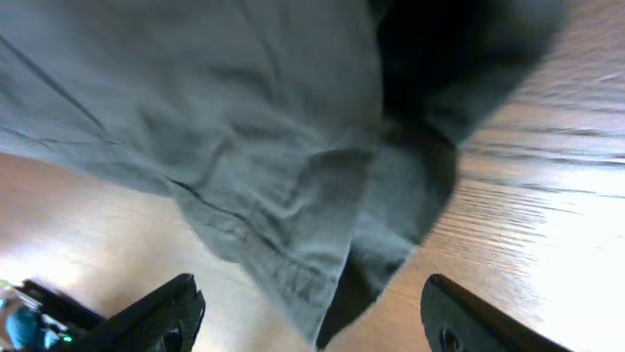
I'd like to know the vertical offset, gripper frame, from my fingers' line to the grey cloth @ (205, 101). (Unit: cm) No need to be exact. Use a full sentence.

For the arm to point straight at the grey cloth, its up/down shift in the gripper's own frame is 4 cm up.

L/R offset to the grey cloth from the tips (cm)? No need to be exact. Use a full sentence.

The side offset from the fingertips to the grey cloth works out to 5 cm left.

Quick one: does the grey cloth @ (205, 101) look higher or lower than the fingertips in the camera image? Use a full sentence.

The grey cloth @ (205, 101) is higher in the camera image.

